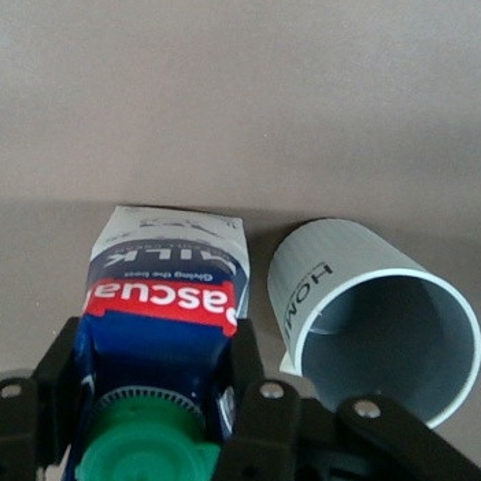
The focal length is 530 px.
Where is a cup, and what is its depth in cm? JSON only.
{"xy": [370, 322], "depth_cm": 31.4}
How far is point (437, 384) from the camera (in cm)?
24.7
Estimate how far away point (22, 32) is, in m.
0.297
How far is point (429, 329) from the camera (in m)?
0.269
